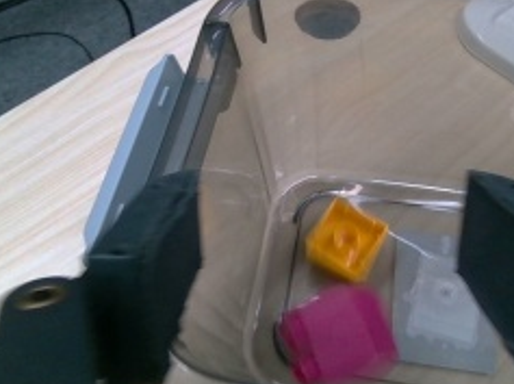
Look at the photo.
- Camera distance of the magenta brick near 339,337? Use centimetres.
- The camera is 21.1 cm from the magenta brick near 339,337.
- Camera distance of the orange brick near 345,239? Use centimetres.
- The camera is 24.1 cm from the orange brick near 345,239.
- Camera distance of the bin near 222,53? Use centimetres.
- The camera is 17.7 cm from the bin near 222,53.
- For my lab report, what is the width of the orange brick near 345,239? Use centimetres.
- Roughly 3.5 cm.
